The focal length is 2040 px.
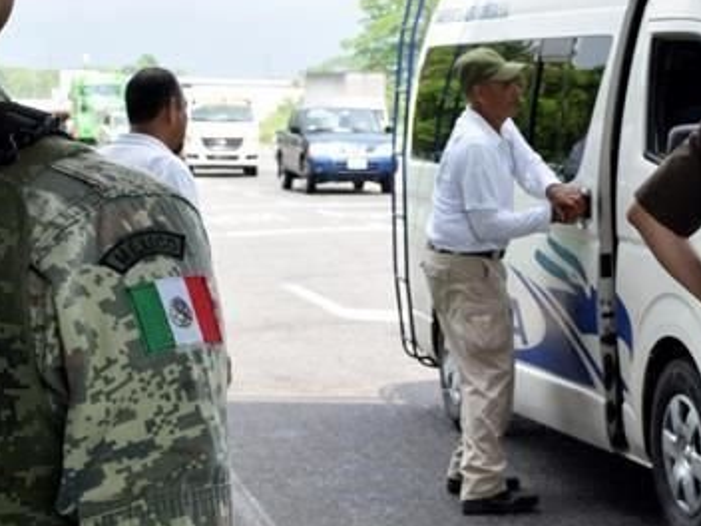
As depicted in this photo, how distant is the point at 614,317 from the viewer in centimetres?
825

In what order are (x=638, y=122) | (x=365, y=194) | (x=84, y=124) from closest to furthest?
1. (x=638, y=122)
2. (x=365, y=194)
3. (x=84, y=124)

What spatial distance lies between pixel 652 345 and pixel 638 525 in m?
0.90

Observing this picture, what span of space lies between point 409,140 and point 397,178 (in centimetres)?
22

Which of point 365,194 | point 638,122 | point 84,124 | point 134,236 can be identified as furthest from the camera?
point 84,124

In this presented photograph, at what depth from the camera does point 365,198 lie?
36923 millimetres

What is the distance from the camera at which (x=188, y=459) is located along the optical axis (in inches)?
70.2

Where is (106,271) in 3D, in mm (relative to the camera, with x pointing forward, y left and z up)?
(1777, 210, -8)

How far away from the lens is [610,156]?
828cm

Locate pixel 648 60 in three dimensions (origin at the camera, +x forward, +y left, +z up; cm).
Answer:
(808, -119, 81)

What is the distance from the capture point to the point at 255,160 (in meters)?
48.6

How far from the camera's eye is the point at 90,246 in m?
1.78

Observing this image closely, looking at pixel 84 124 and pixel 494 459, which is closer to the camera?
pixel 494 459

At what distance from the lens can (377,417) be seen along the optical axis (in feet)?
37.7

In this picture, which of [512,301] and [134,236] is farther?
[512,301]

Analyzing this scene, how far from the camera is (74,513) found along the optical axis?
1778 mm

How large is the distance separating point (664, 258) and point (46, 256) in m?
3.80

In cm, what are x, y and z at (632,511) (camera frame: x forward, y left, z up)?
(869, -121, -107)

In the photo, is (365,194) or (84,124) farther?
(84,124)

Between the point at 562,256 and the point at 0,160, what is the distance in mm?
6984

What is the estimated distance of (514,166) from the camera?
8.70 meters

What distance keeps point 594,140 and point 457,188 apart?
2.17ft

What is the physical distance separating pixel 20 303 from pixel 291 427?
9.48 meters
